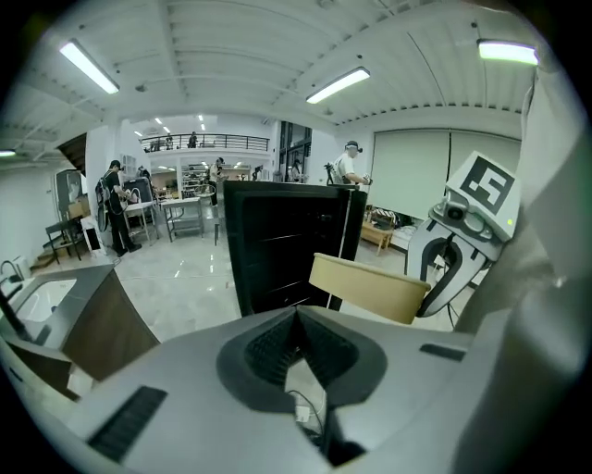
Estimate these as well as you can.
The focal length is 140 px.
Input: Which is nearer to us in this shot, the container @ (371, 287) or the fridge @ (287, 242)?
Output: container
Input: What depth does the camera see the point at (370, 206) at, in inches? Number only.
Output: 123.3
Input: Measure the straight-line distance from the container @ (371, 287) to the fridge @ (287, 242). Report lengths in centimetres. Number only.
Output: 38.4
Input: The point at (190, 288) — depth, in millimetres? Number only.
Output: 1260
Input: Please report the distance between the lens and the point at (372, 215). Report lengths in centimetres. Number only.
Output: 271.5
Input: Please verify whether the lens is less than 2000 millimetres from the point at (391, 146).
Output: Nope
